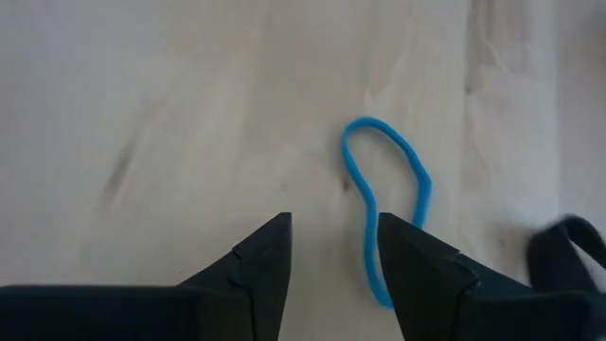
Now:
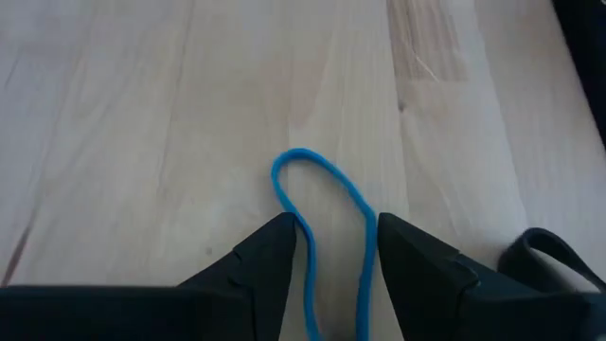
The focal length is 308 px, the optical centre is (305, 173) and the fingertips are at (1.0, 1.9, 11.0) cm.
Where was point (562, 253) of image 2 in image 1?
[590, 239]
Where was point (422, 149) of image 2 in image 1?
[479, 130]
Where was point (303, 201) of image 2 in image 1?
[368, 160]
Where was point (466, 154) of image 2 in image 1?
[517, 141]
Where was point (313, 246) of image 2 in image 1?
[373, 206]
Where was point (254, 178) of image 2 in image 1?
[327, 135]
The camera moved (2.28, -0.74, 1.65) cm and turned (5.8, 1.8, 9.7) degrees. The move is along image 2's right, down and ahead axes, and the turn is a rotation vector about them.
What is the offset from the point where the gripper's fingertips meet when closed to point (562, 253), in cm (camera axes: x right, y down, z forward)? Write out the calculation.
Same point in image 1: (590, 239)
Lens distortion: small
Corrected for the turn = (590, 239) rotated by (-5.8, -1.8, -9.7) degrees = (587, 222)
Shift in y = 222 - 253 = -31 px
Pixels from centre = 222 - 173 = 49 px
Depth = (focal length × move down - pixels from centre × move ahead) / shift = (308 × (-0.74) - 49 × 1.65) / (-31) = (-227.92 - 80.85) / (-31) = -308.77 / (-31) = 10.0 cm
Right of the camera ≈ 8.5 cm
Down from the camera ≈ 2.6 cm
Offset = (right, down, depth) - fingertips = (8.5, 2.6, 10.0) - (1.0, 1.9, 11.0) = (7.5, 0.7, -1.0) cm
Is that point where the fingertips would close? no
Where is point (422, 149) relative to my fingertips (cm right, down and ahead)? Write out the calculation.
Same point in image 1: (479, 130)
Lens distortion: small
Corrected for the turn = (479, 130) rotated by (-5.8, -1.8, -9.7) degrees = (457, 135)
Shift in x = 457 - 422 = 35 px
Pixels from centre = 457 - 305 = 152 px
Depth = (focal length × move right - pixels from centre × move ahead) / shift = (308 × 2.28 - 152 × 1.65) / 35 = (702.24 - 250.8) / 35 = 451.44 / 35 = 12.9 cm
Right of the camera = (x - centre x) × depth / focal length = (422 - 305) × 12.9 / 308 = 4.9 cm
Down from the camera = (y - centre y) × depth / focal length = (149 - 173) × 12.9 / 308 = -1.0 cm
Offset = (right, down, depth) - fingertips = (4.9, -1.0, 12.9) - (1.0, 1.9, 11.0) = (3.9, -2.9, 1.9) cm
Is that point where the fingertips would close? no
